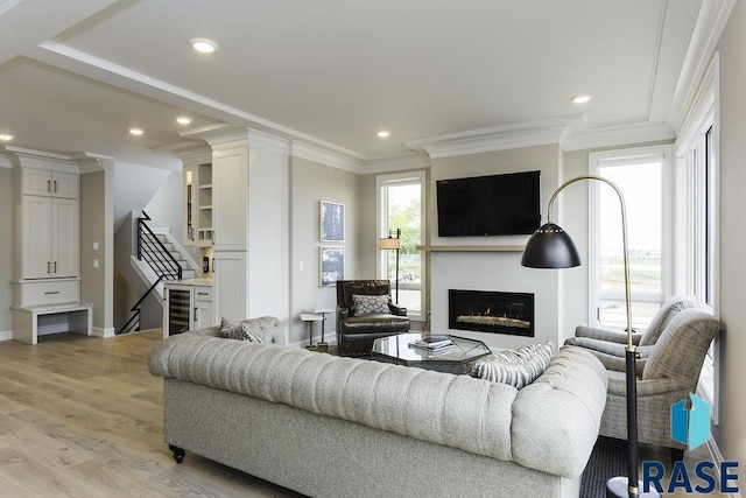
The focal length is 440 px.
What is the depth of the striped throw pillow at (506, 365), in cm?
198.8
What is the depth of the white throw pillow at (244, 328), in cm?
282.4
